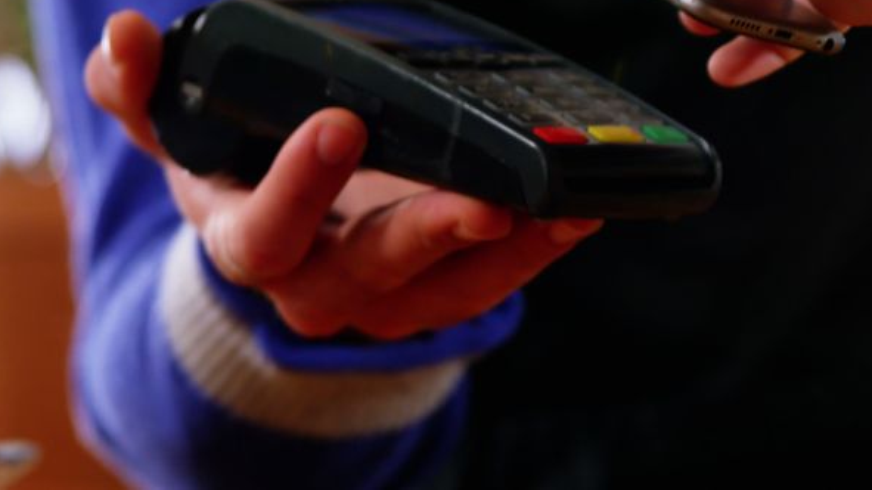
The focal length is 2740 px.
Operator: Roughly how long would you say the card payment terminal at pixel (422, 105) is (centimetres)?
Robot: around 14.4 cm
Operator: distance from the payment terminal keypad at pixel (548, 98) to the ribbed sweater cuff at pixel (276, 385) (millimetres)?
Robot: around 218 mm
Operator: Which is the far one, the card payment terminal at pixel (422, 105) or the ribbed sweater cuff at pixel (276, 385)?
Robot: the ribbed sweater cuff
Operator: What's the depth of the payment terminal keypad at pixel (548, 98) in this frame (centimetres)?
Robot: around 69.1 cm
